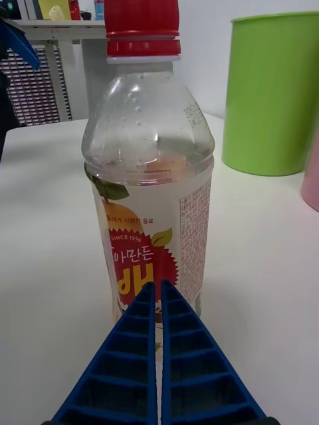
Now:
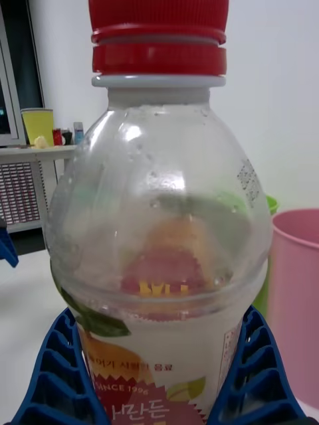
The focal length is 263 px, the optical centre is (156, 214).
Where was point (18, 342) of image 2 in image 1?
[43, 176]
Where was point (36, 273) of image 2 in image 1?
[58, 136]
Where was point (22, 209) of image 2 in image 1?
[40, 110]
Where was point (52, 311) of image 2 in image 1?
[76, 159]
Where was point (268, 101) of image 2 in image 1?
out of view
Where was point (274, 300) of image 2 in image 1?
out of view
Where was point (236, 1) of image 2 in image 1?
out of view
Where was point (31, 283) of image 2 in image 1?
[54, 141]
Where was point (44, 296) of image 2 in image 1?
[68, 150]
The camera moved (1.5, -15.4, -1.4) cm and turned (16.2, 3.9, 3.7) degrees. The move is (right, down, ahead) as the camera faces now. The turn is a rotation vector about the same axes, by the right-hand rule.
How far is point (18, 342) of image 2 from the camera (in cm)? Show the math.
Match in image 1: (43, 176)
Lens distortion: too large to triangulate
Depth by eye ≈ 46.3 cm
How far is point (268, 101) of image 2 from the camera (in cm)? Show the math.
Match in image 1: out of view, so can't triangulate
Depth by eye ≈ 53.4 cm
